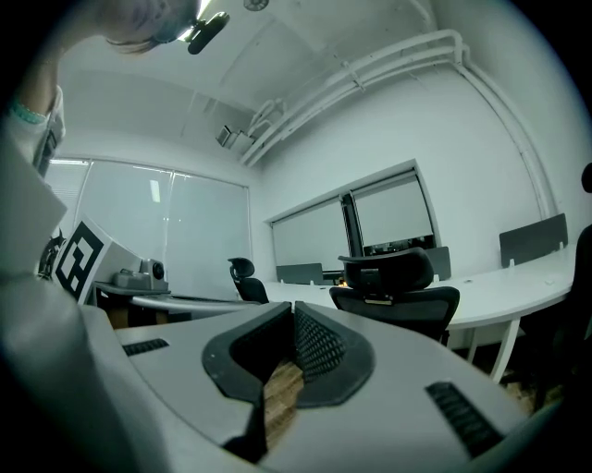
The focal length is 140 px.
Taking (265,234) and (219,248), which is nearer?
(219,248)

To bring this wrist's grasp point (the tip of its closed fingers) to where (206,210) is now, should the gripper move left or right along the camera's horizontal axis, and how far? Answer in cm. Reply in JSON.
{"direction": "left", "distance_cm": 120.9}

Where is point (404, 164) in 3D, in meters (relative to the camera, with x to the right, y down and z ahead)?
(0.956, -0.617, 0.977)

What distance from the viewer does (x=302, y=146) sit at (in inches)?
69.55

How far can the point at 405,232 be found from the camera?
3.594 ft

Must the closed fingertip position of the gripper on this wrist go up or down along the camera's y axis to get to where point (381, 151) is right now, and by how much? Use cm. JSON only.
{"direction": "up", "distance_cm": 83.5}

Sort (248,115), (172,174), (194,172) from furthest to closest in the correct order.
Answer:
(248,115)
(194,172)
(172,174)

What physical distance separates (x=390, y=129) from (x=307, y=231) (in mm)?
1478

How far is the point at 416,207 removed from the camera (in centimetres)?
102.8

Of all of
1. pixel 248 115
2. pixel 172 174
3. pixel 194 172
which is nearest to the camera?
pixel 172 174

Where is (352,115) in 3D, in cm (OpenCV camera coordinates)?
(65.1, -138.2, 125.5)

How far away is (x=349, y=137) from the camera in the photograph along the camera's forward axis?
1.30m

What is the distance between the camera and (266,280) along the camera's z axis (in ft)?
6.88

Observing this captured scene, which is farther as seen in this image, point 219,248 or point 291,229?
point 291,229

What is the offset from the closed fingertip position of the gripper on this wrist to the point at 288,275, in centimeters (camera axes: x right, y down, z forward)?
(-10.1, 48.5, 166.6)

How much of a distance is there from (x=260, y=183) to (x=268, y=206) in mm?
522

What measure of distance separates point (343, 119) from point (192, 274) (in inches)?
101.82

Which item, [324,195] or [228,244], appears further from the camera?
[228,244]

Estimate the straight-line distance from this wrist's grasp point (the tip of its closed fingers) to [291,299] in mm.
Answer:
1090

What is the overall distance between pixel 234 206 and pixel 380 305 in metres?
2.12

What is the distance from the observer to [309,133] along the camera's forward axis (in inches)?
66.66

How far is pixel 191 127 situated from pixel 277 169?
1.60m

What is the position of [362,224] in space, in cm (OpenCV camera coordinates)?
(69.3, -10.2, 139.2)

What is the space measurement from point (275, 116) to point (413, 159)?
1.78 metres

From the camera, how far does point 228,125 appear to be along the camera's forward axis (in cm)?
180.8

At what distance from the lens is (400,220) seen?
113.2 cm

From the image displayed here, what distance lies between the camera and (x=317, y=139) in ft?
5.24
